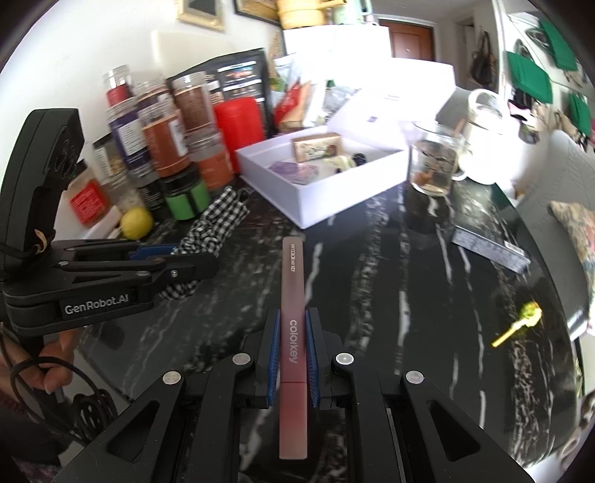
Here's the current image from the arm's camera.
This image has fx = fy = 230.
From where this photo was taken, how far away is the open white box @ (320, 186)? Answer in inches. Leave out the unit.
10.5

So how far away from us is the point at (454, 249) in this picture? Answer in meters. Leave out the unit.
0.234

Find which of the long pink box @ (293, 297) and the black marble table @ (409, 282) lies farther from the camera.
black marble table

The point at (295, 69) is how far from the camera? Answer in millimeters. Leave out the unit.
555

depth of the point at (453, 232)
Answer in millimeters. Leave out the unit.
255

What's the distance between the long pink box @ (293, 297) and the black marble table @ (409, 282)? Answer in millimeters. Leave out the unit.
150

